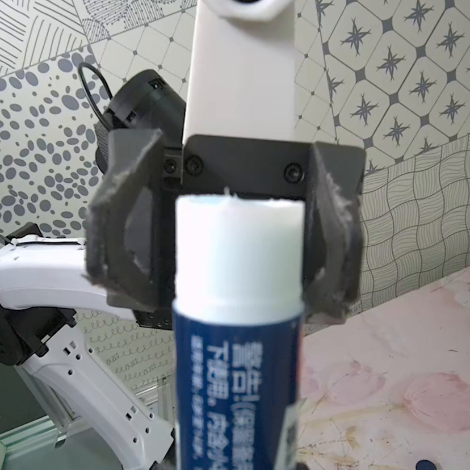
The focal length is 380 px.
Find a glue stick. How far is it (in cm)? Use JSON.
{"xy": [236, 238], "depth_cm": 5.9}
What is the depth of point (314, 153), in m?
0.131
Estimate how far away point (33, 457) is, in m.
0.757
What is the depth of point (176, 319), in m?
0.066
